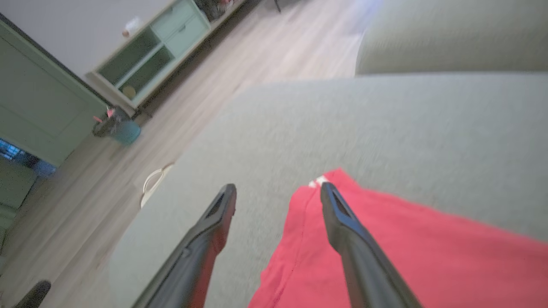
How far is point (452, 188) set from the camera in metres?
0.164

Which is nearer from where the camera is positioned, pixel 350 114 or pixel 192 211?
pixel 350 114

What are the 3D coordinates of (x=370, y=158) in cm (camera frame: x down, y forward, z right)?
(-1.4, 22.0, 10.0)

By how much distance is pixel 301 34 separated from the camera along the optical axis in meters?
1.434

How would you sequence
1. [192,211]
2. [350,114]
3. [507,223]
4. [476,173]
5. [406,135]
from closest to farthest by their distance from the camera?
[507,223], [476,173], [406,135], [350,114], [192,211]

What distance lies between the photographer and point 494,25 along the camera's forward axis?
0.283 meters

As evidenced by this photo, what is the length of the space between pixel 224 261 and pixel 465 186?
0.248m

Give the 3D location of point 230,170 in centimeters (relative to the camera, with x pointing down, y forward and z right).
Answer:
(-0.2, 35.1, -7.2)

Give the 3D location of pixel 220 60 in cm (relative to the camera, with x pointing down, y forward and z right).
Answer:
(-108.1, 205.0, -52.2)

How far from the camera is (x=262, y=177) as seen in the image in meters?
0.294

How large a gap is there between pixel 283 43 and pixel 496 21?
4.725 ft

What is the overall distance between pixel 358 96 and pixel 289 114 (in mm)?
111

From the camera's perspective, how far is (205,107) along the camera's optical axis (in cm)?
163.0

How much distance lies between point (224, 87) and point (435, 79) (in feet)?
5.290

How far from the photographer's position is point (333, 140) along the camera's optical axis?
262 mm

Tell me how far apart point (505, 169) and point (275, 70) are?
1.371 m

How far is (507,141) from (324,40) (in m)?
1.310

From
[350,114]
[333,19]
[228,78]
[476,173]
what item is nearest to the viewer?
[476,173]

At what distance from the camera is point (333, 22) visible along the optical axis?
4.276 ft

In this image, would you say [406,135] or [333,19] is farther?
[333,19]

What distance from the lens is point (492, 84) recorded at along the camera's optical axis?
0.651ft

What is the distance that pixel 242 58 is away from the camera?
1.777 metres

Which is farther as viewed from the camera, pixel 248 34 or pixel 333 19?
pixel 248 34
